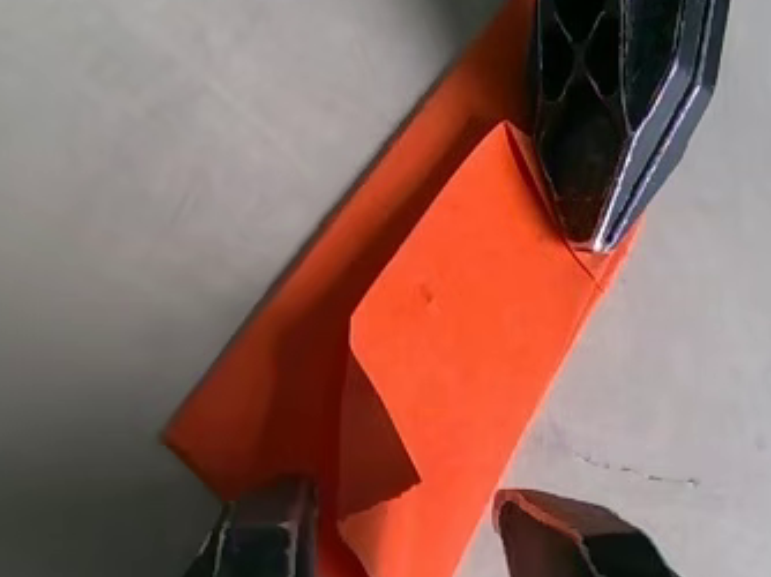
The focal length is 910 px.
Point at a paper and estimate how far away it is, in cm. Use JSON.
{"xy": [388, 375], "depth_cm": 12.4}
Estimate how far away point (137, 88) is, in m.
0.12
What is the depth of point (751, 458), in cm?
17.6
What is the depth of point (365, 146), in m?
0.14
